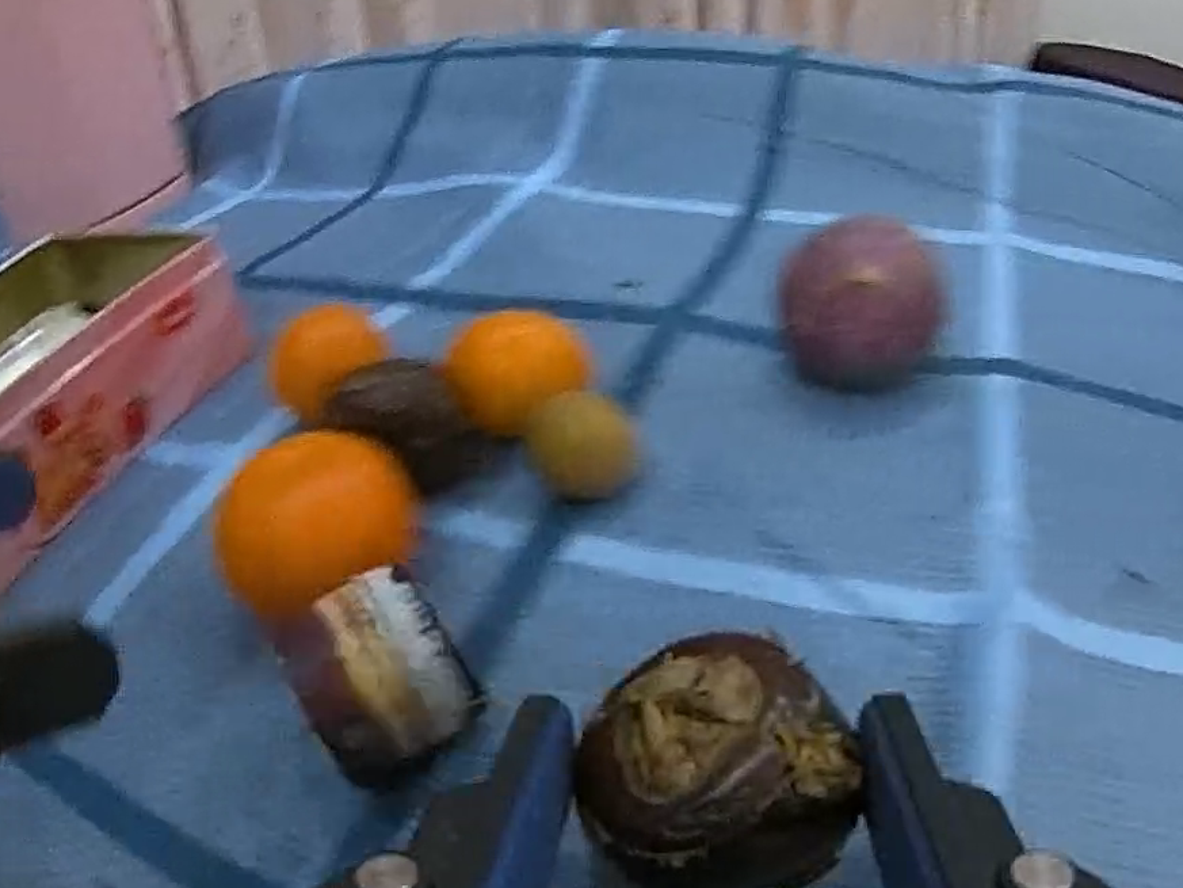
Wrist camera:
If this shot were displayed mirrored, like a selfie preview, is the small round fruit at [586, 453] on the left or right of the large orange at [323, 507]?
Left

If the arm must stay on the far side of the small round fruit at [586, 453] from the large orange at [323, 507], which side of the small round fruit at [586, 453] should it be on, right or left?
Right

